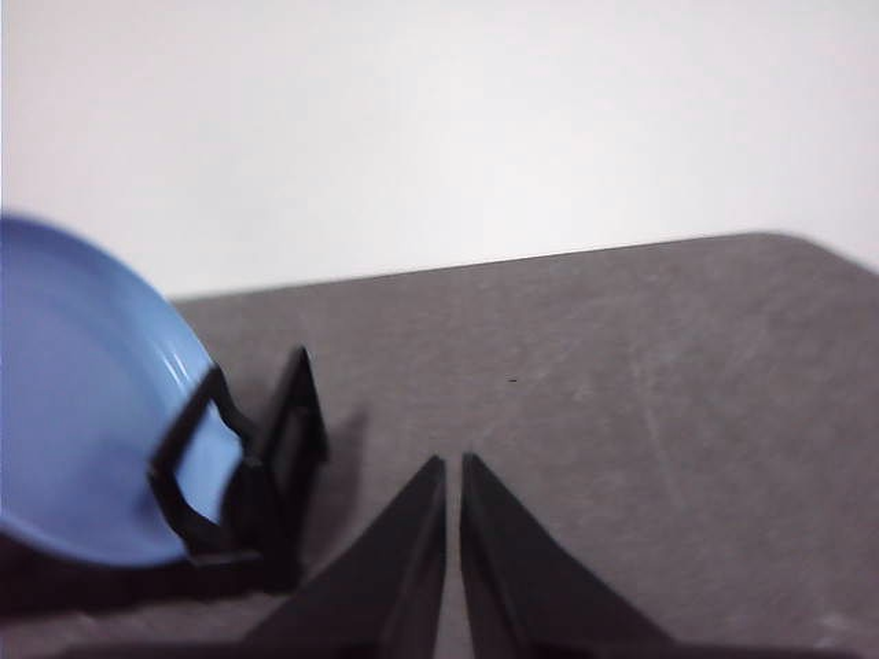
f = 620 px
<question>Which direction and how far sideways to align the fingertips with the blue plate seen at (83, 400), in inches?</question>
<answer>Looks like 7.8 in left.</answer>
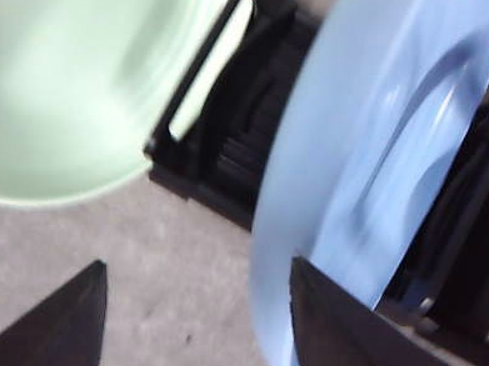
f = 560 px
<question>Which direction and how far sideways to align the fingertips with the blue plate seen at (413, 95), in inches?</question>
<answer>Looks like 3.6 in right.</answer>
